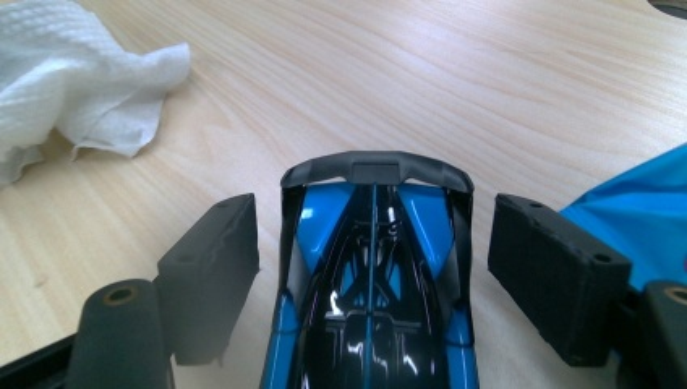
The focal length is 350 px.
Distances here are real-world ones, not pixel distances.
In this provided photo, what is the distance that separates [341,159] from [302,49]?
0.139 metres

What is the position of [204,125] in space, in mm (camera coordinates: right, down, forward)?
(-76, -38, 194)

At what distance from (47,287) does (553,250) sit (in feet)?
0.617

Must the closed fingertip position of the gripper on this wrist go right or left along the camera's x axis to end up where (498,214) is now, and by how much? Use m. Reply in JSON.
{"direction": "right", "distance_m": 0.033}

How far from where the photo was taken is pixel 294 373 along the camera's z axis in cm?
8.3

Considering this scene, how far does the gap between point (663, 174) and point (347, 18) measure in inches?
7.83

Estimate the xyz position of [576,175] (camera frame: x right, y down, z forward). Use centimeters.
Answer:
(10.5, -0.8, 15.8)

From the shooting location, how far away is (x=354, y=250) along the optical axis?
95 mm

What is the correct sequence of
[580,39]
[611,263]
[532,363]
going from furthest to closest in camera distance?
[580,39] → [532,363] → [611,263]

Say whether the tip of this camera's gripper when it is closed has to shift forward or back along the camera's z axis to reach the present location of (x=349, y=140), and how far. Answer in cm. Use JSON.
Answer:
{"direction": "forward", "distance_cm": 6.8}

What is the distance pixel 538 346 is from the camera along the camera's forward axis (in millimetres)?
122

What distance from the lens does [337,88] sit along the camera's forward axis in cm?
20.2

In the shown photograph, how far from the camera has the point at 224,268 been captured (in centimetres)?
7.6

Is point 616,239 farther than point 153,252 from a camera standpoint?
No

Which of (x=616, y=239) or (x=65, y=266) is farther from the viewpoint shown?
(x=65, y=266)

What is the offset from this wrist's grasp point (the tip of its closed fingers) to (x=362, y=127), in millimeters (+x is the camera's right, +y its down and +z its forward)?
(1, -41, 72)

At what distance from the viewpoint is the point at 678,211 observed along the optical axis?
9.8cm

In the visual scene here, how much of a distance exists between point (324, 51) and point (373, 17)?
4.7 cm

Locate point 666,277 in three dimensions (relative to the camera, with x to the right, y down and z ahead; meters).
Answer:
(0.089, 0.023, 0.096)

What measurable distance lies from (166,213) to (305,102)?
3.63 inches

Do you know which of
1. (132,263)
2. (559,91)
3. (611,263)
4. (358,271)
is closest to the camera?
(611,263)

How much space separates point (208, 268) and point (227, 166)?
117 millimetres

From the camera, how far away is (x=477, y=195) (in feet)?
0.513

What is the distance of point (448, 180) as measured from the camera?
106mm

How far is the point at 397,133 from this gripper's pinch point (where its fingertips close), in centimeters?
7.9

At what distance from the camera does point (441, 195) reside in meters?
0.101

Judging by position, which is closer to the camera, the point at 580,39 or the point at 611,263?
the point at 611,263
